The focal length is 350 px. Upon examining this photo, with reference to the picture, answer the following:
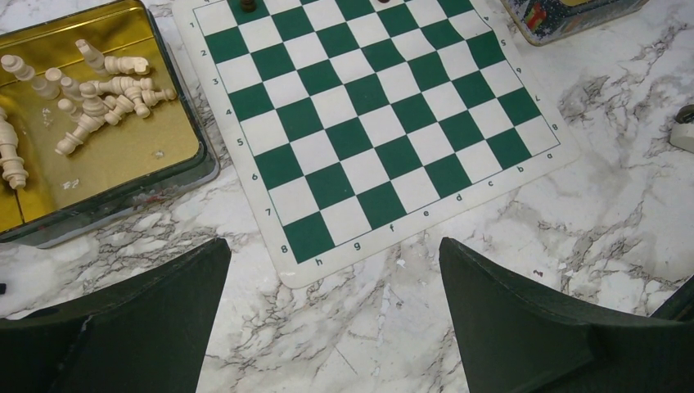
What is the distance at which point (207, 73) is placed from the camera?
359mm

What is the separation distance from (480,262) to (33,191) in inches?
15.00

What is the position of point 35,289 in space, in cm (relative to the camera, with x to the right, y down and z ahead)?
(-26.4, 7.4, 29.5)

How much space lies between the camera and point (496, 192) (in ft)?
1.15

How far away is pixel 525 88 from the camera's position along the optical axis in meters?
0.39

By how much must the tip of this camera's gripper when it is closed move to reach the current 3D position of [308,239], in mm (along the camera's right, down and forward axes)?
(-30, 16, 174)

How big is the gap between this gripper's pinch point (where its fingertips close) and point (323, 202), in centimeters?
18.6

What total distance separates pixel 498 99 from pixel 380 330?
26.8 cm

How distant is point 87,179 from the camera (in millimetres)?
319

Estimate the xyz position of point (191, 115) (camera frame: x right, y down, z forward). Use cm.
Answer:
(-13.2, -7.1, 29.4)

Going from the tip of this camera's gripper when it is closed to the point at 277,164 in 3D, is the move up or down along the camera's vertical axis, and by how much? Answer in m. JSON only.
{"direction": "up", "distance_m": 0.053}

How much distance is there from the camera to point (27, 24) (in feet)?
1.18

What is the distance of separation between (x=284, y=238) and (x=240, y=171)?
7.7 centimetres

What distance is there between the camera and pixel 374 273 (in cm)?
32.1

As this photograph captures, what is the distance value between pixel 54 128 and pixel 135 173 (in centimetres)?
9.2

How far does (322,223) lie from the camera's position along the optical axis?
1.076 ft

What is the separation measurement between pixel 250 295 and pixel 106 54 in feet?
0.93

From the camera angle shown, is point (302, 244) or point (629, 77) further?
point (629, 77)

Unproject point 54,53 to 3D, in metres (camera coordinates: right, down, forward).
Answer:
(-0.277, -0.138, 0.328)

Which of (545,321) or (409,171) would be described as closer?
(545,321)

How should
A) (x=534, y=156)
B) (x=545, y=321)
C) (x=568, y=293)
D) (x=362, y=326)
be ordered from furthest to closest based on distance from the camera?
1. (x=534, y=156)
2. (x=568, y=293)
3. (x=362, y=326)
4. (x=545, y=321)

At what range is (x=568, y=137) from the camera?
1.227 ft

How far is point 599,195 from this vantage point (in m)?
0.36

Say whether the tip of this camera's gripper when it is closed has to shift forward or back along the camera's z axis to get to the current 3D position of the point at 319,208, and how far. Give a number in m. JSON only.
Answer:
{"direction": "forward", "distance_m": 0.183}

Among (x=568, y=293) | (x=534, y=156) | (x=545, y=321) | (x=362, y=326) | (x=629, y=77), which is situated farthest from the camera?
(x=629, y=77)

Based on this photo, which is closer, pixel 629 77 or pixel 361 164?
pixel 361 164

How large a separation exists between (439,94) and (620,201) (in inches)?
8.53
